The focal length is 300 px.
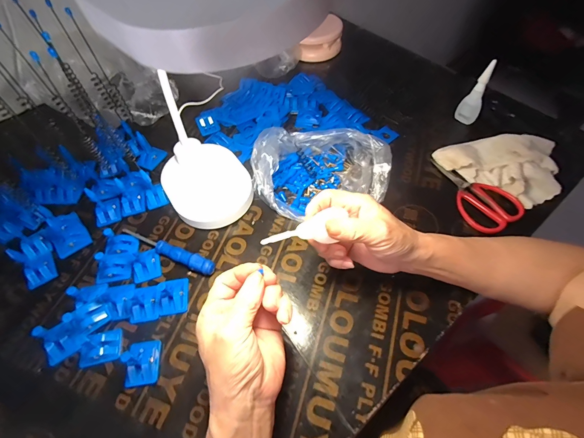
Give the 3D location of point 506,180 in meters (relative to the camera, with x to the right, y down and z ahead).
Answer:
(0.312, -0.056, 0.441)

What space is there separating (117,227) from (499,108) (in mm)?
668

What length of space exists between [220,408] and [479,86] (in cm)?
56.8

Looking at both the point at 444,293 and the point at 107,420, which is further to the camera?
the point at 444,293

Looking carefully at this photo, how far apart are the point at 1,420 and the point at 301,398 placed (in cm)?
31.6

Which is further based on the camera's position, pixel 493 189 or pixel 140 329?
pixel 493 189

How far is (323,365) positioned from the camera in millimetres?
337

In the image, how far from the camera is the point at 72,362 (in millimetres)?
350

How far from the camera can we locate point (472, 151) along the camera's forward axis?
471 mm

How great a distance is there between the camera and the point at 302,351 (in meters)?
0.347

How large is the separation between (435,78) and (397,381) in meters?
0.544

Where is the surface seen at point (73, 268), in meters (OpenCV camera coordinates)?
(-0.299, 0.067, 0.415)

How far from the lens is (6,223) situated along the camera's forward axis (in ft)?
1.437

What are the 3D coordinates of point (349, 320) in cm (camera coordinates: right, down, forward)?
(6.9, 12.2, 36.3)

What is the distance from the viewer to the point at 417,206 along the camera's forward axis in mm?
443

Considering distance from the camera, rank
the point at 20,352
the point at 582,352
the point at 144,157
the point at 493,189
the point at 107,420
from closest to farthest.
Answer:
the point at 582,352 → the point at 107,420 → the point at 20,352 → the point at 493,189 → the point at 144,157

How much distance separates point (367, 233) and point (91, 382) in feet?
1.128

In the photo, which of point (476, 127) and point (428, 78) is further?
point (428, 78)

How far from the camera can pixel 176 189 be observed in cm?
45.0

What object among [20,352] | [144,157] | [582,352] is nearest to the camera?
[582,352]

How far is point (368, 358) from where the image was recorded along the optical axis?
0.340 m

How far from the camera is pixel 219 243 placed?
430mm

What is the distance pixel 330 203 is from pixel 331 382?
7.63 inches
